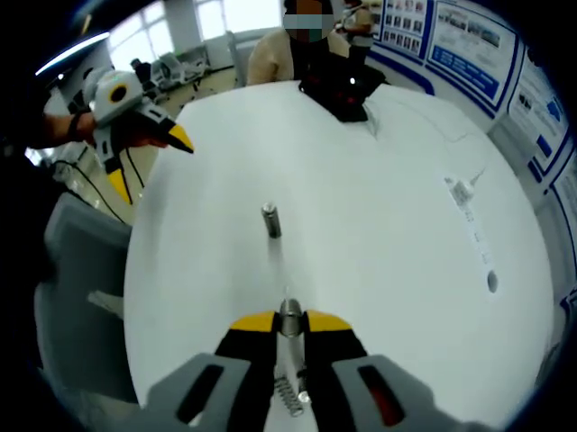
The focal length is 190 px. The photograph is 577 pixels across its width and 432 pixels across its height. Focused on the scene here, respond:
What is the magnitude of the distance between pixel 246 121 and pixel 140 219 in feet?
0.967

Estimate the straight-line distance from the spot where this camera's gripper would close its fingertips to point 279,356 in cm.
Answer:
8.9

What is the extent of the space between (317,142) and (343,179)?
0.096 meters

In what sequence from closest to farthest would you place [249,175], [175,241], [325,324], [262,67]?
[325,324]
[175,241]
[249,175]
[262,67]

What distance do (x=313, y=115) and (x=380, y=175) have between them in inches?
8.10

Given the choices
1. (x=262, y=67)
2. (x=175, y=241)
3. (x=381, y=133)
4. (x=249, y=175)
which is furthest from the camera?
(x=262, y=67)

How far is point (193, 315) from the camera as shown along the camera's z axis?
0.603 ft

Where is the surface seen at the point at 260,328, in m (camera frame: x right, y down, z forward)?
(-0.015, 0.050, 0.079)

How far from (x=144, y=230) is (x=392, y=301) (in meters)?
0.370

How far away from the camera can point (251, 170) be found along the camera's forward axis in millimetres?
287

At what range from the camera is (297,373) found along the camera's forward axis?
153 millimetres

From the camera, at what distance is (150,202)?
26.8 centimetres

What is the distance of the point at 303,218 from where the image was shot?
0.241m

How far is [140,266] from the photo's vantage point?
0.212 metres

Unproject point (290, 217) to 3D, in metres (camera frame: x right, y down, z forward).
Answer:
(-0.001, -0.007, 0.243)

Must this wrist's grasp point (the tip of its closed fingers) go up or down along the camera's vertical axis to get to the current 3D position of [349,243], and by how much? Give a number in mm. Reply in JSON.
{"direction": "up", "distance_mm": 37}

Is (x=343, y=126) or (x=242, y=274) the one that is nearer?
(x=242, y=274)

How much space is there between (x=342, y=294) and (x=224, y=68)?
4655mm

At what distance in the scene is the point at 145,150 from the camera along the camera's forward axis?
1669mm

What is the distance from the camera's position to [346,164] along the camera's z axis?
287 millimetres

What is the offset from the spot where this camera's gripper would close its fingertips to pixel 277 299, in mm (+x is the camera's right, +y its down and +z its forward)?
(-20, 22, 69)

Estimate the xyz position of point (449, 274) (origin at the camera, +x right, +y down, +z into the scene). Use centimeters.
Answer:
(22.3, 7.2, 19.1)

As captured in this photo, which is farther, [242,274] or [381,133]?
[381,133]

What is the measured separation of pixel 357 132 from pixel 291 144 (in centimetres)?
13.9

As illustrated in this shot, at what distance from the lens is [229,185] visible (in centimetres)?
27.3

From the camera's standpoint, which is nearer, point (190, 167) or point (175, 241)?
point (175, 241)

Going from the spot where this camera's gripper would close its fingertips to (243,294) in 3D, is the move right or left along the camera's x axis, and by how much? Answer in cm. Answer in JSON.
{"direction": "left", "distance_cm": 5.7}
